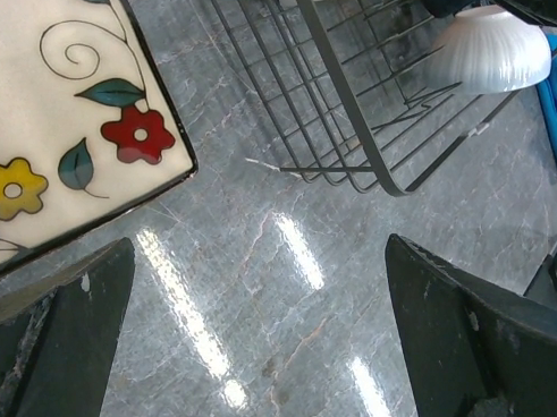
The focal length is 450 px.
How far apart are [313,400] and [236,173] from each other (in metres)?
0.191

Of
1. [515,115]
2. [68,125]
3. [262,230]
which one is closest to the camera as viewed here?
[68,125]

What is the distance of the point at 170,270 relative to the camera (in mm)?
298

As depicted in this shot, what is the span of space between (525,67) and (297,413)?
14.22 inches

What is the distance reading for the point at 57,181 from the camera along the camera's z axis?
0.815ft

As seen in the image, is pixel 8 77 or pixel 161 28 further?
pixel 161 28

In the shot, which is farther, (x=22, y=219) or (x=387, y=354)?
(x=387, y=354)

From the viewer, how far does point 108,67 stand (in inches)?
10.71

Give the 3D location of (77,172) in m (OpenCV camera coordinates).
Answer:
(-0.118, -0.021, 0.256)

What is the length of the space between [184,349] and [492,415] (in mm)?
244

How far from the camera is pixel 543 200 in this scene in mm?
684

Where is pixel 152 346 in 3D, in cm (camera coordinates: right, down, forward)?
(-8.1, 8.8, 28.4)

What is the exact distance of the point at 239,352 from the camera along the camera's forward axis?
32.3cm

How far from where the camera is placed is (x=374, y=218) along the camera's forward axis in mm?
434

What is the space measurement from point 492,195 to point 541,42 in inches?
8.67

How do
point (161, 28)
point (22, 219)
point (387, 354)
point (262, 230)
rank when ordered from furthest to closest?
1. point (387, 354)
2. point (262, 230)
3. point (161, 28)
4. point (22, 219)

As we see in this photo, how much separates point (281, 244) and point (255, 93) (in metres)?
0.124

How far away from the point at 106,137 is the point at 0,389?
0.713 ft

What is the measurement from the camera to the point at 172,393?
28.9 cm

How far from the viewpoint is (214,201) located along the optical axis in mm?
325

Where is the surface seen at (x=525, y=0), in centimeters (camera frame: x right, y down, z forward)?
(16.4, -13.8, 29.3)

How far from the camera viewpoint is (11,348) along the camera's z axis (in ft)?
0.251

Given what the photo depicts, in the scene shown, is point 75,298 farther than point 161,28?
No
